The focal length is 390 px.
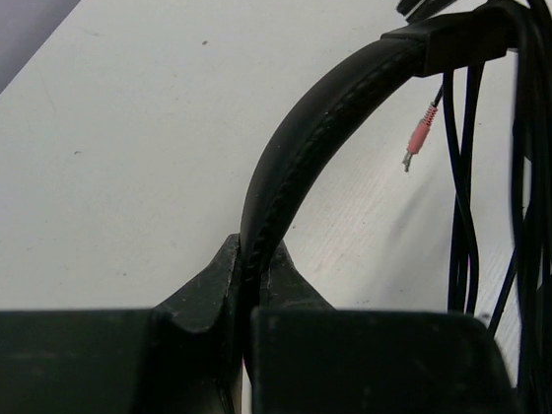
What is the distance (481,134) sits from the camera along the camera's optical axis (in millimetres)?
380

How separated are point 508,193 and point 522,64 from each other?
11.78 inches

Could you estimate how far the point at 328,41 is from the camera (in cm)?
44.3

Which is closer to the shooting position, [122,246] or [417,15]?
[417,15]

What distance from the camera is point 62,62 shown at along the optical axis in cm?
51.2

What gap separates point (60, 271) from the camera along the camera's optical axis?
1.399 ft

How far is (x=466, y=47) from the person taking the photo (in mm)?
102

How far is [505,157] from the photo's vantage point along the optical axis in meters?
0.370

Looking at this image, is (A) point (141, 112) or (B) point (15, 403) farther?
(A) point (141, 112)

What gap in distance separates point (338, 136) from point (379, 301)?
0.941 feet

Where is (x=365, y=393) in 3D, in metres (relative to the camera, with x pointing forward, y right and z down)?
(0.031, 0.007, 0.015)

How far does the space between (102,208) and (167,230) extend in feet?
0.288

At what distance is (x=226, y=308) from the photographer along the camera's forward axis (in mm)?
82

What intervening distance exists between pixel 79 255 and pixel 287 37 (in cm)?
34.6

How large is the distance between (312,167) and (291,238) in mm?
288

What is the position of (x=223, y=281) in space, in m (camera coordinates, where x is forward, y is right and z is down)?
(0.098, -0.013, 0.019)

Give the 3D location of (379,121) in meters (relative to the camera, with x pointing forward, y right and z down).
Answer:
(0.405, 0.108, -0.089)

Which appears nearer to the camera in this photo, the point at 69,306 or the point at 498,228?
the point at 498,228

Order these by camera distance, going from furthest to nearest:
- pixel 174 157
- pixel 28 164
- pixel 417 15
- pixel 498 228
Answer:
1. pixel 28 164
2. pixel 174 157
3. pixel 498 228
4. pixel 417 15

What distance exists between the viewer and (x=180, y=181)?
0.429 meters

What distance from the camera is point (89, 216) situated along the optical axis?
43.9 centimetres

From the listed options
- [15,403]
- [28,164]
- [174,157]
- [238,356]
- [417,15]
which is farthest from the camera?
[28,164]

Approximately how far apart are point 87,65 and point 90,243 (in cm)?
24.3
